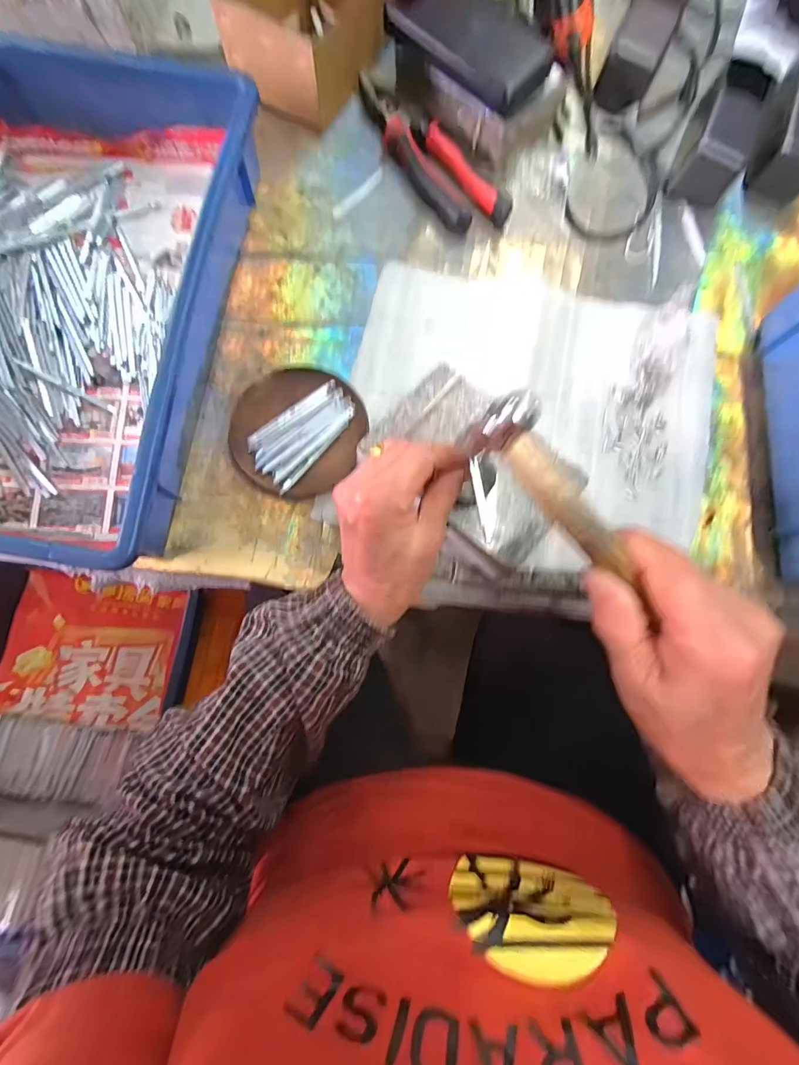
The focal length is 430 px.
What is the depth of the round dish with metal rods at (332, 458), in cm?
37.6
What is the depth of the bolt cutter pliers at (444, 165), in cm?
43.5
